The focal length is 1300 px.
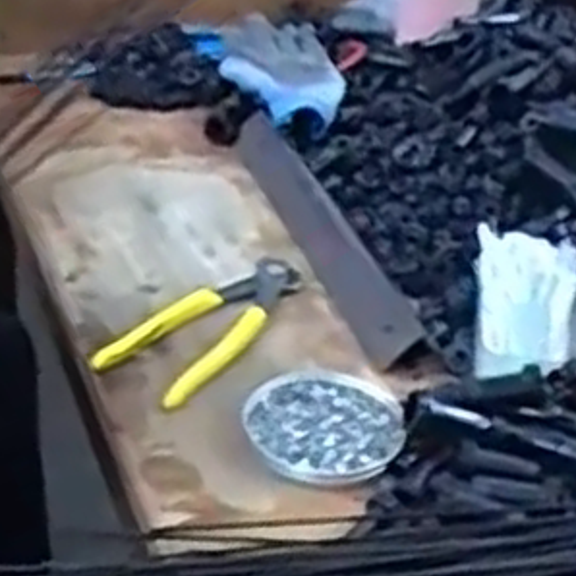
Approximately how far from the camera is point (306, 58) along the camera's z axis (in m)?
1.09

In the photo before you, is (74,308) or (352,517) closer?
(352,517)

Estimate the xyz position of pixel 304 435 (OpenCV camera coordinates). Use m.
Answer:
(0.009, 0.083, 0.731)

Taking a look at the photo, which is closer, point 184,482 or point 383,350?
point 184,482

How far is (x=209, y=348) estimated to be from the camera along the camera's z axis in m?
0.79

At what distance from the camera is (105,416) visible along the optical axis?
2.404 ft

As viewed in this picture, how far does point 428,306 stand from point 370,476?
169 mm

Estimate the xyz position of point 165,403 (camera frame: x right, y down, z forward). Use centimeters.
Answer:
(-7.0, 6.6, 74.3)

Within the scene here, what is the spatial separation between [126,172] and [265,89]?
13.1 centimetres

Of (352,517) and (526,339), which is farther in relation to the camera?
(526,339)

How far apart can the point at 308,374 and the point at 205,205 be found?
21.4 cm

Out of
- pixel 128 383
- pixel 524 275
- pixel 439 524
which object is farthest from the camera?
pixel 524 275

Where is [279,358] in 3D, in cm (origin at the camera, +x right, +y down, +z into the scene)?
(-0.5, 4.3, 78.5)

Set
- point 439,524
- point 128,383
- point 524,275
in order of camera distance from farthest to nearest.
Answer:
point 524,275 > point 128,383 > point 439,524

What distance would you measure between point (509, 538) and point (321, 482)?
0.397 ft

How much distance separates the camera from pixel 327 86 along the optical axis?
106.4cm

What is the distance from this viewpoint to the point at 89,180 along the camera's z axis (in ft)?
3.14

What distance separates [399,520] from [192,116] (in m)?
0.48

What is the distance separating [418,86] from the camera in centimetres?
104.0

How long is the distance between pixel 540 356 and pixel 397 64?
379mm

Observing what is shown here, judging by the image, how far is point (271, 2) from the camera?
1.18 m

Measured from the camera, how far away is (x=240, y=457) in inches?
28.48

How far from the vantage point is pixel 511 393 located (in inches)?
29.02
